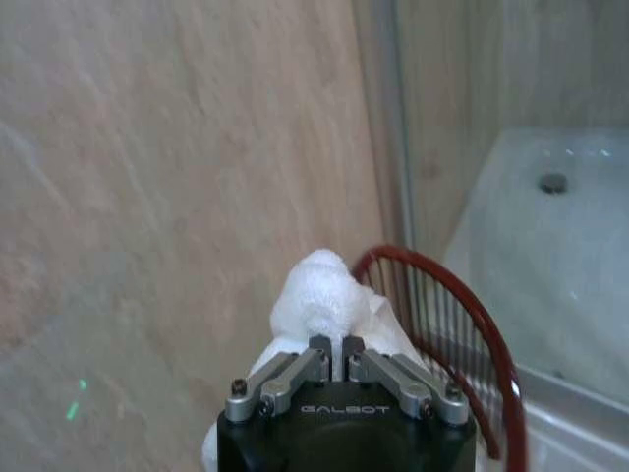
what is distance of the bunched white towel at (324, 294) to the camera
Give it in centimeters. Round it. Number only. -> 18
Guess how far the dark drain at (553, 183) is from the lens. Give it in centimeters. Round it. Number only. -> 104
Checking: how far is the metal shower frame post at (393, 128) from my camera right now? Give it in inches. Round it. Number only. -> 18
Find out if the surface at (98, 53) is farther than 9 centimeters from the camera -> Yes
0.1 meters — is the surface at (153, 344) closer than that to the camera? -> No
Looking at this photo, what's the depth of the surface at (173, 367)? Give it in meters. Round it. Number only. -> 0.29
